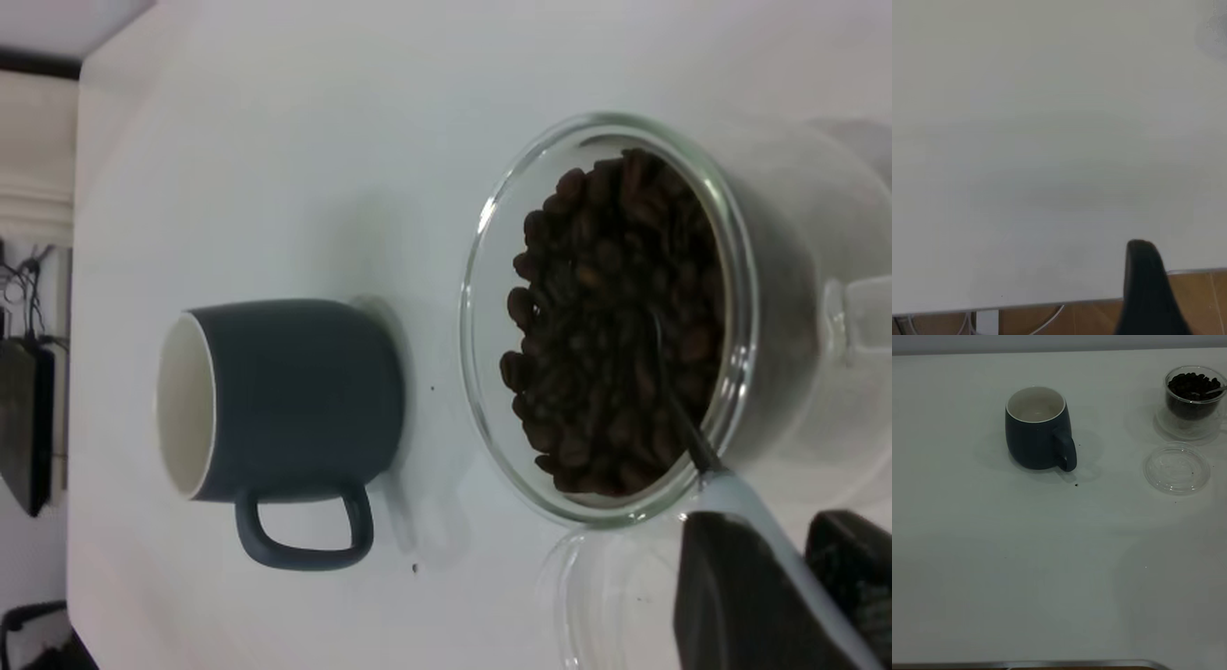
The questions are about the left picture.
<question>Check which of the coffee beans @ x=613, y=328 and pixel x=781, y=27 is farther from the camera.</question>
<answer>pixel x=781, y=27</answer>
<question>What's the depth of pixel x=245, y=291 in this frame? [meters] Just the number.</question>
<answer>0.517</answer>
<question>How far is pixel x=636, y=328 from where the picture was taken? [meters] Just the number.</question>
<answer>0.184</answer>
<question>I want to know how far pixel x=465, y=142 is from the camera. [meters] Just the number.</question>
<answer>0.336</answer>
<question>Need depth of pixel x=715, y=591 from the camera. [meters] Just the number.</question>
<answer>0.102</answer>
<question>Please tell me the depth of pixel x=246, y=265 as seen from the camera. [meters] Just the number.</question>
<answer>0.515</answer>
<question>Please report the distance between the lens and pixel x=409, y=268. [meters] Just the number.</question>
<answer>0.369</answer>
